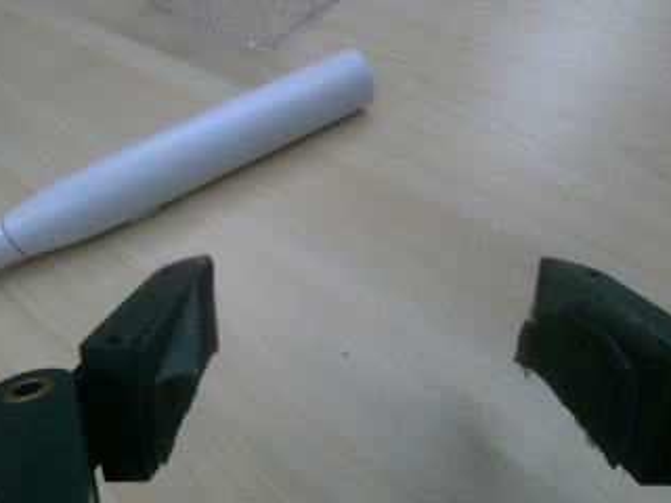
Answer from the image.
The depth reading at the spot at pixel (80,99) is 22 centimetres.
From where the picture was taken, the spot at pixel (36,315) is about 16 centimetres away.
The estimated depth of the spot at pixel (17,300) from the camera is 16 centimetres.
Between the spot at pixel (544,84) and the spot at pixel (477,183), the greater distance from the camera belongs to the spot at pixel (544,84).
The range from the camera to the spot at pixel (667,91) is 20 centimetres.
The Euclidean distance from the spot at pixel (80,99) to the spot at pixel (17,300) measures 11 centimetres.
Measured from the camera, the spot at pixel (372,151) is 19 centimetres away.
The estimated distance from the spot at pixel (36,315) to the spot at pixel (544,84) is 23 centimetres.
